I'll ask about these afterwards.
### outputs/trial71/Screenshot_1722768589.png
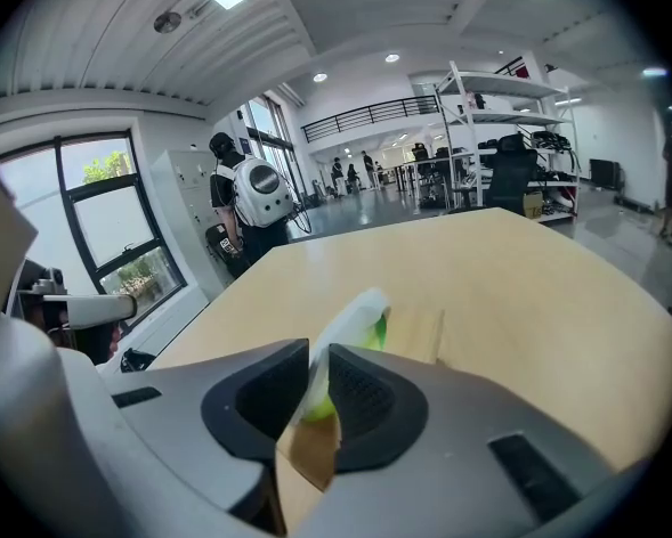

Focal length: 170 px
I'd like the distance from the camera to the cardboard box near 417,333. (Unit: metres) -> 0.23
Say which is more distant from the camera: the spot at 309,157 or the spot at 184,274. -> spot at 309,157
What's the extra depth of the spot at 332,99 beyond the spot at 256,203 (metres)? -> 3.12
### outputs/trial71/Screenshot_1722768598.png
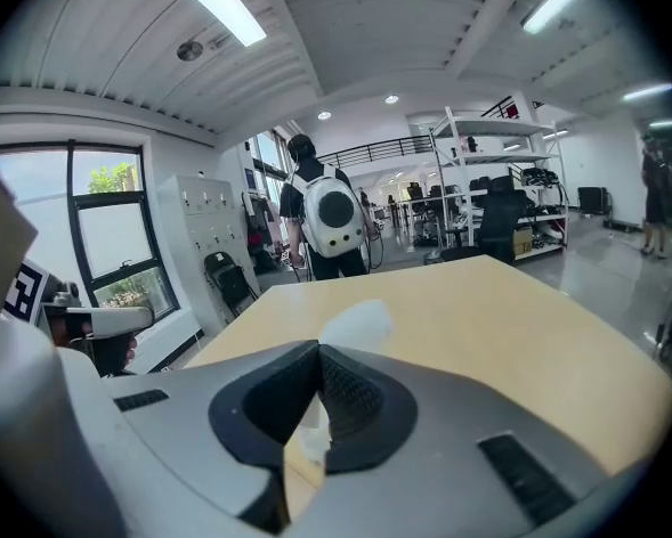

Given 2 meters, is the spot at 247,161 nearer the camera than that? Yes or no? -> No.
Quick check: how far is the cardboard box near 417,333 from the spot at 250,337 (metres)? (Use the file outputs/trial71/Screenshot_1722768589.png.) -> 0.28
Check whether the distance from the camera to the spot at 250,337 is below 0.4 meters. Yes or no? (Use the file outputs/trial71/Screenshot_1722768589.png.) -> Yes.
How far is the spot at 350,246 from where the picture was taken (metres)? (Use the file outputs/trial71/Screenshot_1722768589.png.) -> 0.55
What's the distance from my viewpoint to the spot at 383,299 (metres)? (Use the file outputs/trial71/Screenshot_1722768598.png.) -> 0.52
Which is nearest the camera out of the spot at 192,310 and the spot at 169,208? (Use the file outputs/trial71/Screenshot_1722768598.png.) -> spot at 169,208
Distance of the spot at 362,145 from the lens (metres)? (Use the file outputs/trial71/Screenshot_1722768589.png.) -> 4.54
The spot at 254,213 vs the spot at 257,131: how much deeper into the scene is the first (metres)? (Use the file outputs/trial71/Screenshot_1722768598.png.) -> 0.76
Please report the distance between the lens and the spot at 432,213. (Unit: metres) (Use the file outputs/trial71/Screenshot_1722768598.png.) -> 3.88
